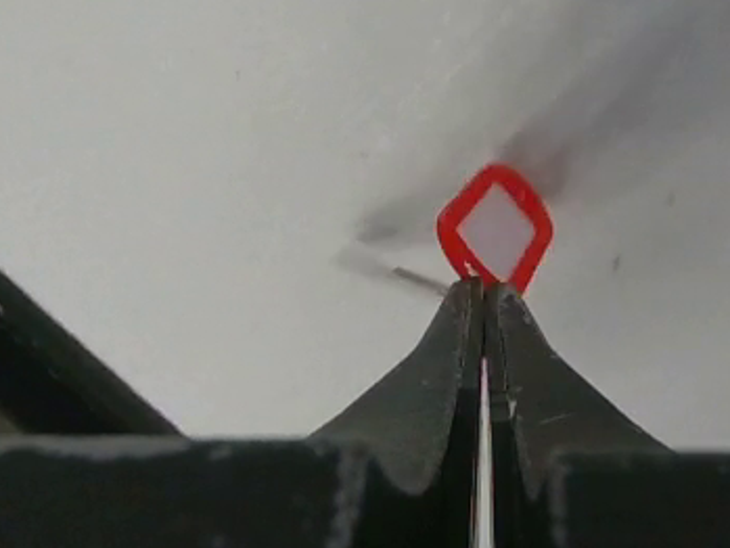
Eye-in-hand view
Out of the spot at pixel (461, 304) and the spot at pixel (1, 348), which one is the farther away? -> Of the pair the spot at pixel (461, 304) and the spot at pixel (1, 348), the one farther out is the spot at pixel (1, 348).
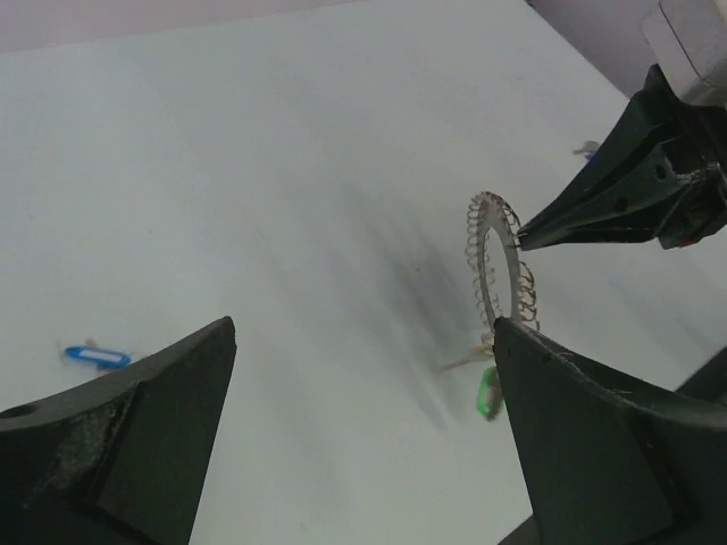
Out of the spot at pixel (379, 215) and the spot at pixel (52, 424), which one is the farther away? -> Of the pair the spot at pixel (379, 215) and the spot at pixel (52, 424), the one farther out is the spot at pixel (379, 215).
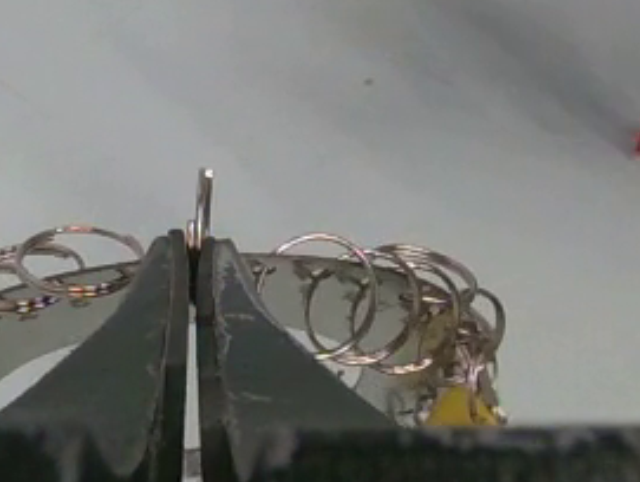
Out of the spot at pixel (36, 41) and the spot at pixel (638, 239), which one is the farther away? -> Of the pair the spot at pixel (36, 41) and the spot at pixel (638, 239), the one farther out is the spot at pixel (36, 41).
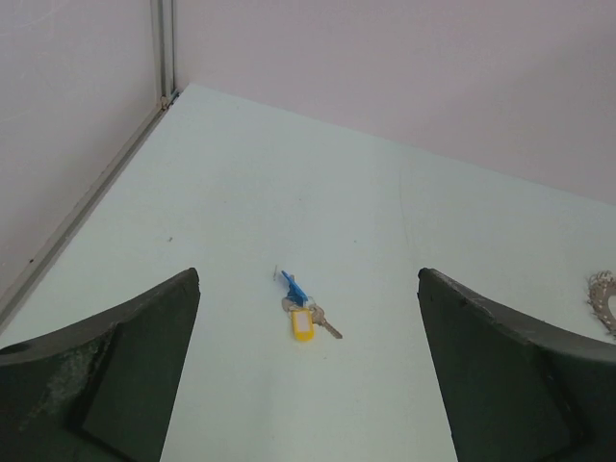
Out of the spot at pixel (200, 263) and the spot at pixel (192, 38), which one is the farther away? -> Of the pair the spot at pixel (200, 263) and the spot at pixel (192, 38), the one farther out is the spot at pixel (192, 38).
